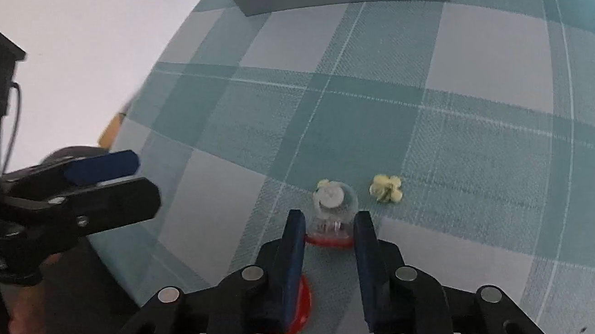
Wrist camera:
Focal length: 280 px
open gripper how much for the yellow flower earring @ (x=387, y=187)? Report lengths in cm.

1.5 cm.

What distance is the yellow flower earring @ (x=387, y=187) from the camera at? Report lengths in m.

0.124 m.

